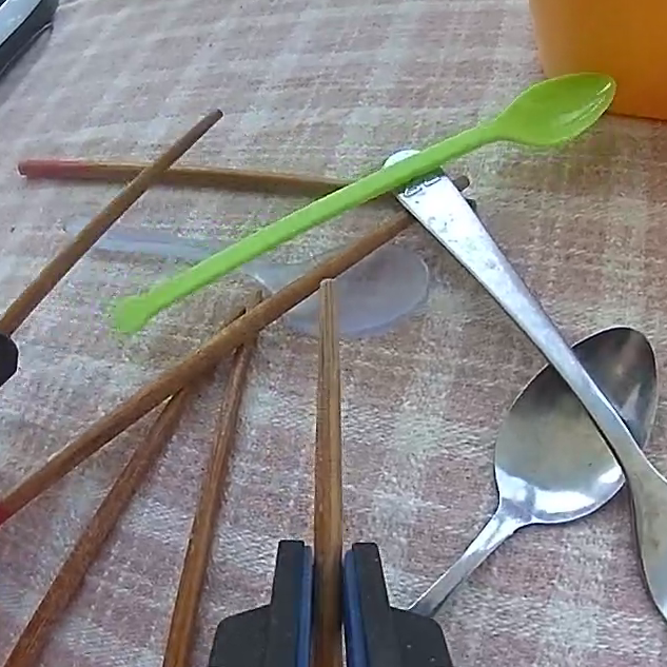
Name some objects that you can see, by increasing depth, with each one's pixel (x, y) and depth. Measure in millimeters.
1. silver metal spoon: [552, 465], 147 mm
2. green plastic spoon: [550, 113], 173 mm
3. clear plastic spoon: [392, 283], 186 mm

